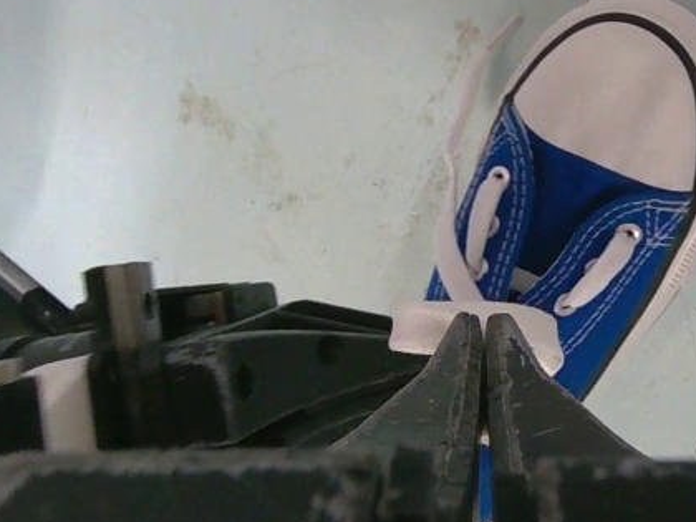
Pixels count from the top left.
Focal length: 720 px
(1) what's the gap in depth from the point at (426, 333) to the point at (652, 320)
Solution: 5.3 cm
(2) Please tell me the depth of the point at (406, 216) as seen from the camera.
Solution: 32.3 cm
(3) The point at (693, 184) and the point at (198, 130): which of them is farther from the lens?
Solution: The point at (198, 130)
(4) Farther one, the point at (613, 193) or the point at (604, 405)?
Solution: The point at (604, 405)
